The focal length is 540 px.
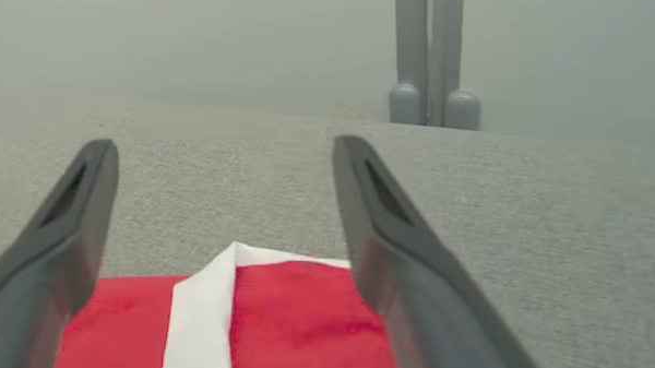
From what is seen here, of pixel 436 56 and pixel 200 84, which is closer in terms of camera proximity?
pixel 436 56

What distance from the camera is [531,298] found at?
281 mm

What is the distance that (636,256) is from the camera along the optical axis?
30.2cm

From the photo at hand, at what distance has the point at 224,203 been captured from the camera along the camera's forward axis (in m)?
0.350

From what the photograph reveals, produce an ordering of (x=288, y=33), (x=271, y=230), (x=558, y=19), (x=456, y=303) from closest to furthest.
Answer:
1. (x=456, y=303)
2. (x=271, y=230)
3. (x=558, y=19)
4. (x=288, y=33)

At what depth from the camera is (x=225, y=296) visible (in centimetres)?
21.9

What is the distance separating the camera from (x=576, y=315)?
0.273 m

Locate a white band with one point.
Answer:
(198, 355)

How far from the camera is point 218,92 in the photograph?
824mm

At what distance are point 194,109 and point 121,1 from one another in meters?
0.416

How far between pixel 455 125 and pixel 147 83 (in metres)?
0.482

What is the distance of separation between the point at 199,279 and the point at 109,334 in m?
0.042

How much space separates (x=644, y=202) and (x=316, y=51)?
480 mm

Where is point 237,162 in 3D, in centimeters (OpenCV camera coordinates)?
(-6.5, -1.5, 39.1)

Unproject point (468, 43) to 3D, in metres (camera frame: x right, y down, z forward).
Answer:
(0.163, -0.167, 0.668)

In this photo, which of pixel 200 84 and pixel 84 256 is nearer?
pixel 84 256

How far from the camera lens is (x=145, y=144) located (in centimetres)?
41.8

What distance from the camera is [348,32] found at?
707 mm
